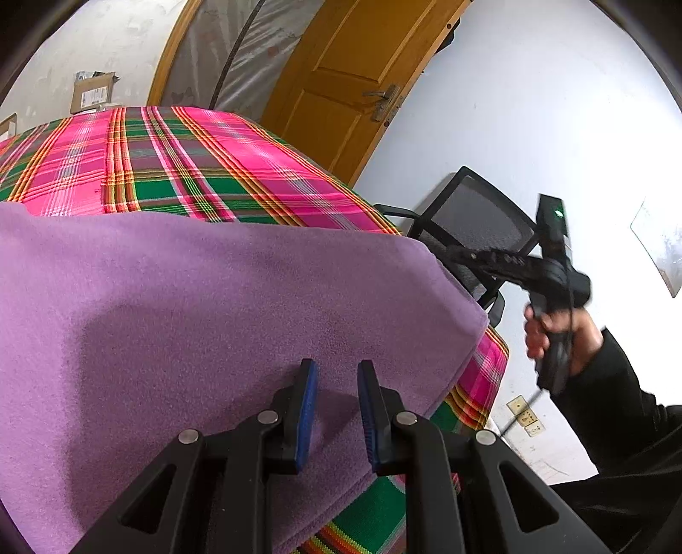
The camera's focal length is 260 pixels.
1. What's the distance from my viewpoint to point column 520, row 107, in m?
0.662
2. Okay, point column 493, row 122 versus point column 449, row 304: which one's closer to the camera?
point column 449, row 304
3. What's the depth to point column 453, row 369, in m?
0.169
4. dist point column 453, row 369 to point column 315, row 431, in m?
0.113
